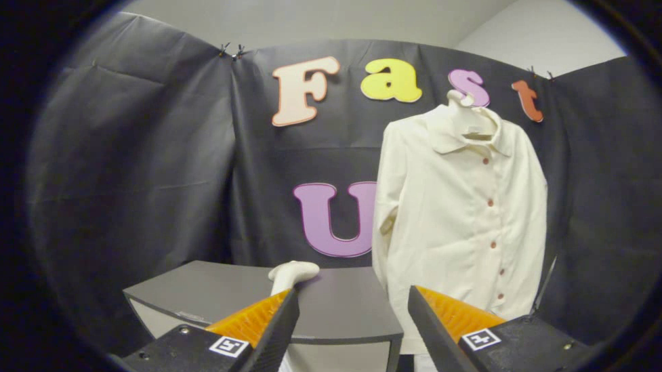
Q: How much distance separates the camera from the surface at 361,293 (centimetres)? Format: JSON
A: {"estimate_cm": 36.5}
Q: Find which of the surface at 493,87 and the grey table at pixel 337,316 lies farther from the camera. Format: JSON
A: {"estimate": "surface at 493,87"}
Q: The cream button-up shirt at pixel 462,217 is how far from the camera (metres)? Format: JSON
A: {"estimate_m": 0.358}
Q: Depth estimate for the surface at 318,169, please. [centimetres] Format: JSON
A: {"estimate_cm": 74.6}
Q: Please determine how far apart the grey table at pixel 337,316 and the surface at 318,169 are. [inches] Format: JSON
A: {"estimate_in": 21.7}
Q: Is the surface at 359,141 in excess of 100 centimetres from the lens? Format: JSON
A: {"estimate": false}
